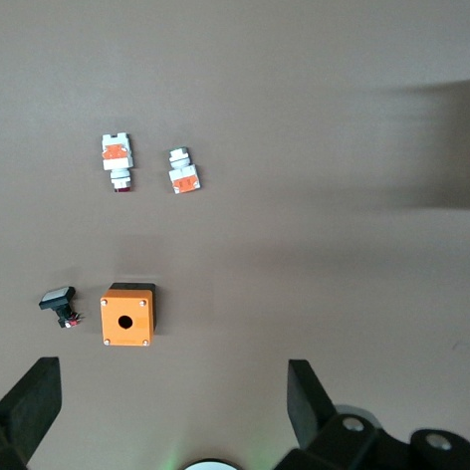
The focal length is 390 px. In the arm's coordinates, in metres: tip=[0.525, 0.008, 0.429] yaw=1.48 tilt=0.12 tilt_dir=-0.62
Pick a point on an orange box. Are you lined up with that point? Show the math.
Orange box: pixel (127, 306)
Spot straight below the gripper: (209, 220)
Error right in the picture ~ -0.119 m
Error up in the picture ~ -0.117 m
Picture right, in the arm's axes = (cos(yaw), sin(yaw)) = (cos(1.48), sin(1.48)) = (0.091, 0.996)
Picture up, in the arm's axes = (-sin(yaw), cos(yaw)) = (-0.996, 0.091)
Move = error right * picture right + error up * picture up = -0.119 * (0.091, 0.996) + (-0.117) * (-0.996, 0.091) = (0.106, -0.129) m
Goal = tip + move = (0.525, 0.008) + (0.106, -0.129) = (0.631, -0.121) m
Length of the move = sqrt(0.106**2 + (-0.129)**2) = 0.167 m
Lined up (within 0.02 m)? 0.167 >= 0.02, so no
